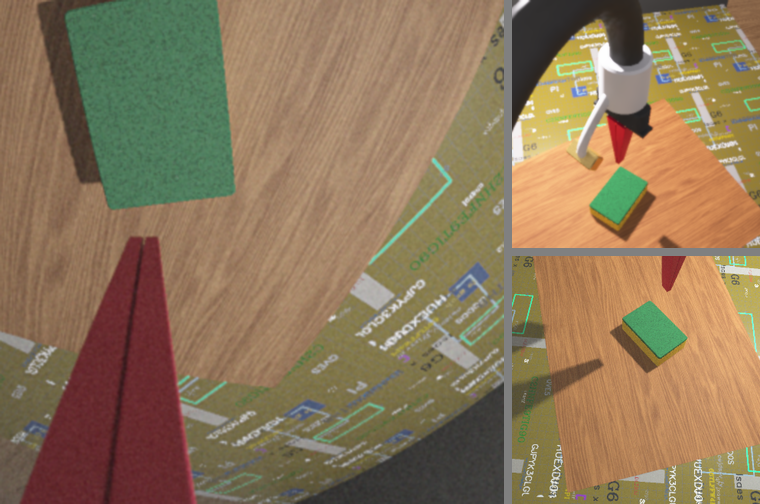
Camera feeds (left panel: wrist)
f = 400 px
> What's the range from the camera to the sponge seen at x=155, y=97 in centimetres? Round it. Tell me briefly.
It's 17 centimeters away.
> I'm trying to tell which is farther from the camera, the spot at x=270, y=300 or the spot at x=399, y=5. Tell me briefly.
The spot at x=270, y=300.
> closest to cam between the spot at x=242, y=85 and the spot at x=279, y=293? Tell me briefly.
Looks like the spot at x=242, y=85.
